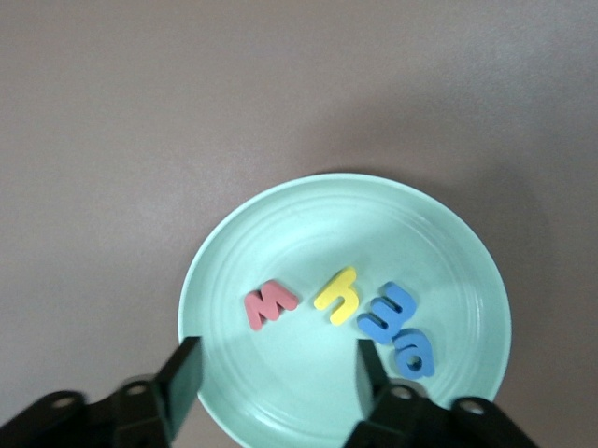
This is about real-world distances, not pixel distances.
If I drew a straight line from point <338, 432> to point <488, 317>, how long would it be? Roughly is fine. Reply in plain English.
Somewhere around 13 centimetres.
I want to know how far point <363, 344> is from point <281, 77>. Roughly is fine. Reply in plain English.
Estimated: 16 centimetres.
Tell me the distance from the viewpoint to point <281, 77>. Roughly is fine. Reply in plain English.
It's about 22 centimetres away.
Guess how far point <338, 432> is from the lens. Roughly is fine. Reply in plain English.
Roughly 25 centimetres from the viewpoint.
